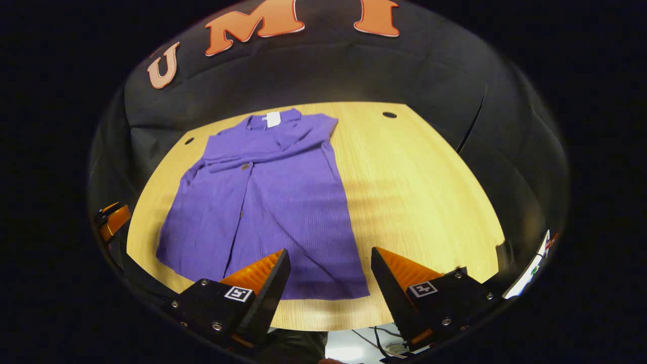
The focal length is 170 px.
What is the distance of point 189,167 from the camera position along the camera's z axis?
0.384 metres

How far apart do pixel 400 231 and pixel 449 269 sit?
128 millimetres

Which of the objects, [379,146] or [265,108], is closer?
[379,146]

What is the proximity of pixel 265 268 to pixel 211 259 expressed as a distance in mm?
175

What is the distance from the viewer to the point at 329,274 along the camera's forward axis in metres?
0.192

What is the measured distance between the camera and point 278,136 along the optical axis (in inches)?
16.20

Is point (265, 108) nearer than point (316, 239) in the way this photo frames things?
No

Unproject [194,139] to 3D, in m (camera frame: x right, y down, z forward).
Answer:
(-0.579, -0.234, 0.521)

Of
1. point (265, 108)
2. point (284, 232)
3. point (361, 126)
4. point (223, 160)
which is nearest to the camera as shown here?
point (284, 232)

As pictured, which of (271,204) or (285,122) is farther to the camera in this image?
(285,122)

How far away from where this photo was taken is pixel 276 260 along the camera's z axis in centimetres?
12.2

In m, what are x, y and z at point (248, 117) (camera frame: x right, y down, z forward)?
(-0.304, -0.315, 0.548)

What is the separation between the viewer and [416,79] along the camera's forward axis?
1.523 ft

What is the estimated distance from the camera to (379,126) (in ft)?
1.529

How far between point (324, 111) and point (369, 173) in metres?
0.384

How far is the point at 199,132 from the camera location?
1.854ft

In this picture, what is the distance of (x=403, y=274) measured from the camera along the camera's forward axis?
89mm

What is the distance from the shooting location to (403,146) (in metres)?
0.392

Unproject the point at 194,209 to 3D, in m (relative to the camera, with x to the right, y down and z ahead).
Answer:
(-0.274, 0.055, 0.260)

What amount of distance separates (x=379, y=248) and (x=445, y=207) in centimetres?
23.0

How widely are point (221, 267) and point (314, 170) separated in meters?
0.272

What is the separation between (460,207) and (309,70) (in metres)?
0.679

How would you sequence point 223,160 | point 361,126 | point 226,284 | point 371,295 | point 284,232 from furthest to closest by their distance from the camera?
point 361,126 → point 223,160 → point 284,232 → point 371,295 → point 226,284
